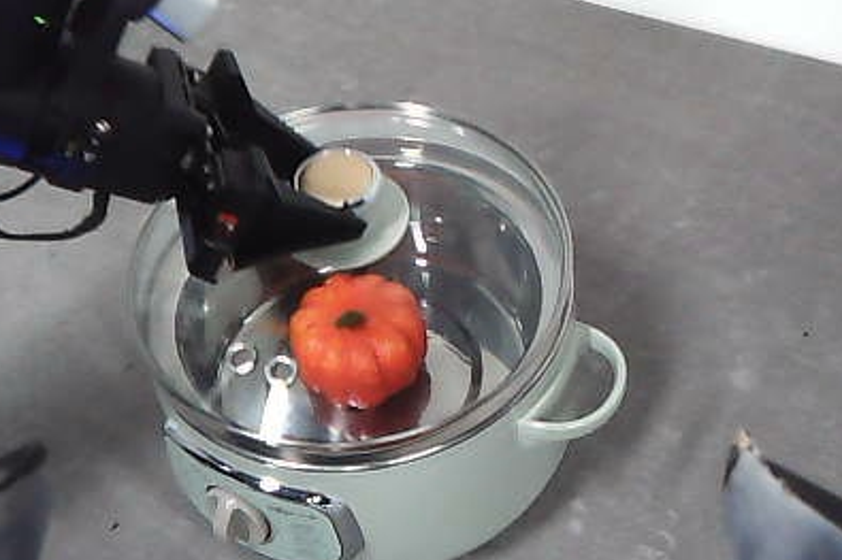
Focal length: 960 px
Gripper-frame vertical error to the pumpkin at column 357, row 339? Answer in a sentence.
The up/down offset of the pumpkin at column 357, row 339 from the tool axis, in the gripper's own frame, is 0.150 meters down.

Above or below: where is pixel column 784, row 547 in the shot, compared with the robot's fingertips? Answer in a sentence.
Pixel column 784, row 547 appears below the robot's fingertips in the shot.

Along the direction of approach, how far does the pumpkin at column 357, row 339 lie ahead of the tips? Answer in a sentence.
For the fingertips to be even with the pumpkin at column 357, row 339, the arm must advance 0.372 meters.

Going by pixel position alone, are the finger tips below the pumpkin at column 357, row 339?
Yes.

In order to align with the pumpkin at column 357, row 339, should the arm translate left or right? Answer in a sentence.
In this image, the pumpkin at column 357, row 339 sits on the gripper's left.

